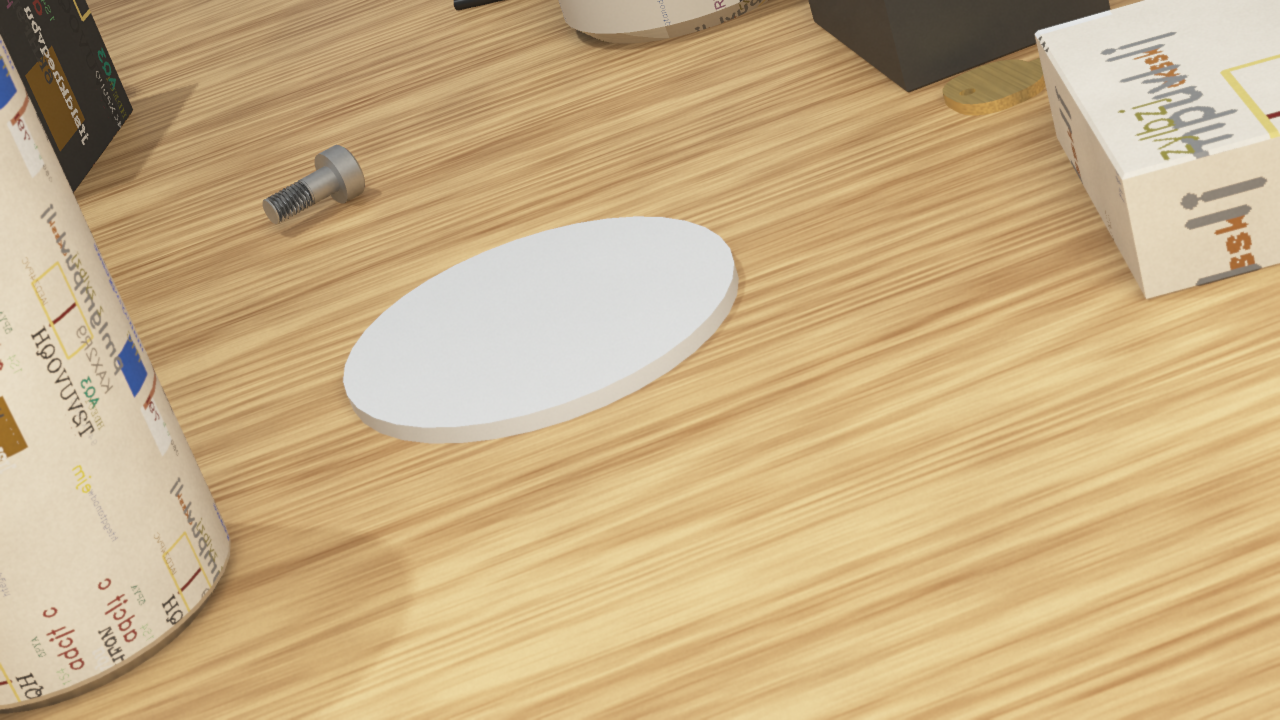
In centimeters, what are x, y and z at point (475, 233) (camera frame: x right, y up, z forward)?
(-4.2, 3.2, 52.5)

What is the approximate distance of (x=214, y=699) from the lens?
0.370 metres

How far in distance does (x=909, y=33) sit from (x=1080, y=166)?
0.087 metres

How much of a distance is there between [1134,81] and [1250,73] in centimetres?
2.4

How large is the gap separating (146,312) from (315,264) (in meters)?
0.047

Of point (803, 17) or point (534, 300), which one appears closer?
point (534, 300)

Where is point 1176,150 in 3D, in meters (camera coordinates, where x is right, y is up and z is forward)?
(0.100, 0.039, 0.387)

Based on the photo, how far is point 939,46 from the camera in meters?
0.518

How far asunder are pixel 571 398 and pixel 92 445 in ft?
0.326

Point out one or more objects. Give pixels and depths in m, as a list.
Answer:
- key (994, 87): 0.501 m
- bolt (319, 185): 0.563 m

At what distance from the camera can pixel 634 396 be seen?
0.424m

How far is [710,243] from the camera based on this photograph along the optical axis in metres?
0.468

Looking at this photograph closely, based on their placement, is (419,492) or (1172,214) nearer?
(1172,214)

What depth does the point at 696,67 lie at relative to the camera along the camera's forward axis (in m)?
0.584

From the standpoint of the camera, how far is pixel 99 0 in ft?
2.848

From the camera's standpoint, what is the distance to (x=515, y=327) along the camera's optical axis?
18.09 inches

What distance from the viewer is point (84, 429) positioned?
36.8 cm

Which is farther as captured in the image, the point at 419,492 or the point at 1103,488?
the point at 419,492
